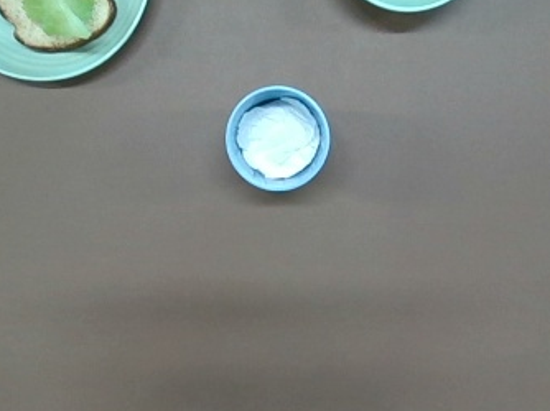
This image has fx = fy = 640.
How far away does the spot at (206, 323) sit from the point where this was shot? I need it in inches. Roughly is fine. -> 24 inches
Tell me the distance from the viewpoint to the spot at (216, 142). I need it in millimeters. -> 597 millimeters
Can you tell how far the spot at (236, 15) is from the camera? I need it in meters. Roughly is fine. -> 0.59 meters
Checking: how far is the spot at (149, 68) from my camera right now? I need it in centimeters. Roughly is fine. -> 59 centimeters
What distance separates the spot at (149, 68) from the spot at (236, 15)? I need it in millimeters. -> 91 millimeters
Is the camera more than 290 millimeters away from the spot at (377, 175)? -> yep
